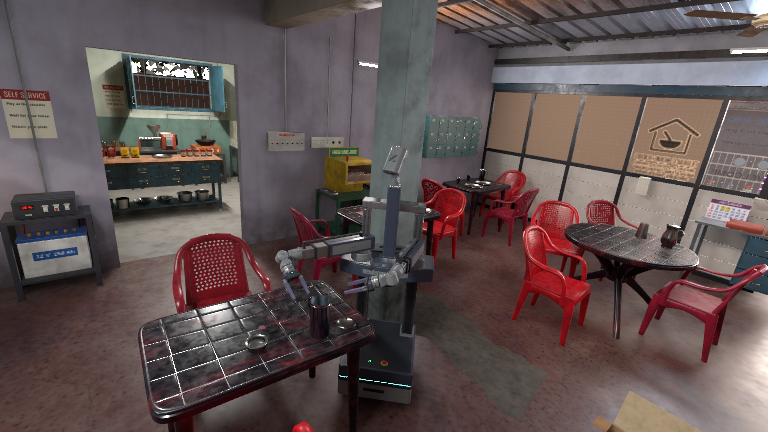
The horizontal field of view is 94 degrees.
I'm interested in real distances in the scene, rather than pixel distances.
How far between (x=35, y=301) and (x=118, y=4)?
272.6cm

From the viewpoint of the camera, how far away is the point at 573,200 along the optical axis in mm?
5924

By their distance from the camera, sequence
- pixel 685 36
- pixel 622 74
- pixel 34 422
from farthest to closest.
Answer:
pixel 622 74 → pixel 685 36 → pixel 34 422

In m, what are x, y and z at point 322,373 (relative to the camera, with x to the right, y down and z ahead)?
(-0.441, 1.129, 2.575)

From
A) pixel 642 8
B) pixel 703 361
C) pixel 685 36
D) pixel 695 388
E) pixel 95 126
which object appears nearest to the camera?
pixel 695 388

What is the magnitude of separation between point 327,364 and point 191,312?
3.655 ft

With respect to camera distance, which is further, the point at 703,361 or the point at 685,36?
the point at 685,36

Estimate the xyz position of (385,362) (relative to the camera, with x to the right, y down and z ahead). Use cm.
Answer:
(1.0, 95.4, 234.1)

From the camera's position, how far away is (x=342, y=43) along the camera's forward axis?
4655 mm

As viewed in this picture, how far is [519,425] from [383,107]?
2.325m

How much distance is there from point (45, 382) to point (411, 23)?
3.308 meters

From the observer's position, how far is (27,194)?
313.4cm

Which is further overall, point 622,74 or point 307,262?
point 622,74

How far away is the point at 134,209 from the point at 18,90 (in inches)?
97.33

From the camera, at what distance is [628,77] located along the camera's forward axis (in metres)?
4.997

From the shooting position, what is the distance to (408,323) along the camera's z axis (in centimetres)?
260.7

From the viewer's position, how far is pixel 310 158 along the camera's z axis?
4837 millimetres

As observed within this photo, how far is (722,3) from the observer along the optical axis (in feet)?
11.562

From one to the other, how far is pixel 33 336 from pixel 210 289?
1.444m

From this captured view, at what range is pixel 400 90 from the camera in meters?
2.483

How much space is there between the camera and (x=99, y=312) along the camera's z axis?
305.2cm

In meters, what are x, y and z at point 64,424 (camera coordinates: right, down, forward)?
(-1.819, 1.187, 2.046)

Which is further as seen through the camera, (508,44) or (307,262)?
(508,44)
